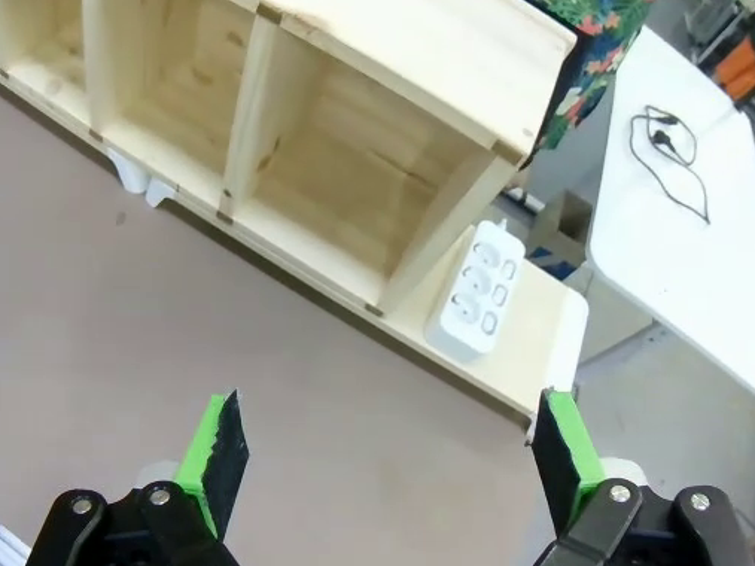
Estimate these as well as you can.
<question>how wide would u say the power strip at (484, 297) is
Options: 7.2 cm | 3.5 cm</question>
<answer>7.2 cm</answer>
